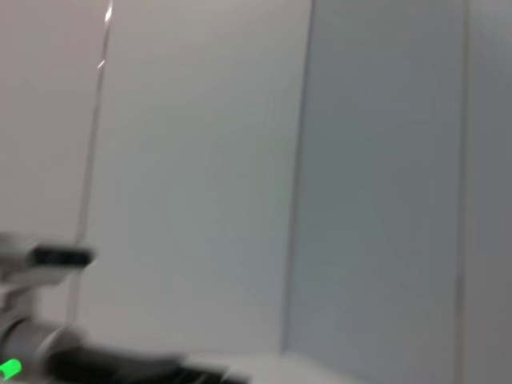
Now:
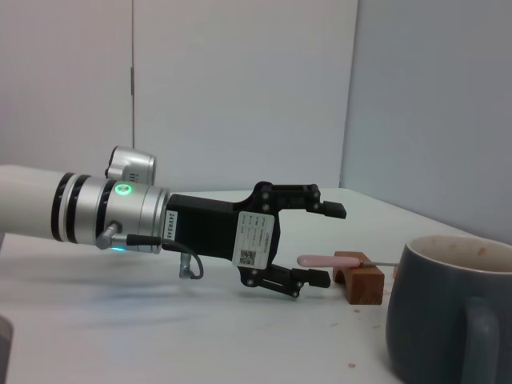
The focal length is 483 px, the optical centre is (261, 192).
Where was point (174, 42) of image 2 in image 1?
[127, 208]
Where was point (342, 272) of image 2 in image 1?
out of view
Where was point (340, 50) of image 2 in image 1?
[280, 221]
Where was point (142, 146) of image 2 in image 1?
[80, 309]
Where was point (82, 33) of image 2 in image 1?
[37, 196]
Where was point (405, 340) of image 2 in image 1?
out of view
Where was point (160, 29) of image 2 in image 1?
[114, 196]
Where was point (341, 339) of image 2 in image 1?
out of view
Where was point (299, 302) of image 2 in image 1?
out of view
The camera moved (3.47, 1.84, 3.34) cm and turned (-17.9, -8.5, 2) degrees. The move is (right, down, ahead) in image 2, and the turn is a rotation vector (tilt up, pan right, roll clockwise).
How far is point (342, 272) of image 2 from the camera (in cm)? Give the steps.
Match in image 1: out of view, so can't triangulate
Estimated depth ≈ 47.7 cm
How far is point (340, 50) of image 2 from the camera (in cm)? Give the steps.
Match in image 1: (280, 221)
Lens distortion: small
Corrected for the turn = (280, 221) rotated by (17.9, 8.5, -2) degrees = (353, 64)
Shift in y = 64 − 50 = 14 px
Pixels from centre = 64 − 192 = -128 px
Depth = (focal length × move down − pixels from centre × move ahead) / shift = (483 × 1.84 − (-128) × 3.34) / 14 = (888.72 − (-427.52)) / 14 = 1316.24 / 14 = 94.0 cm
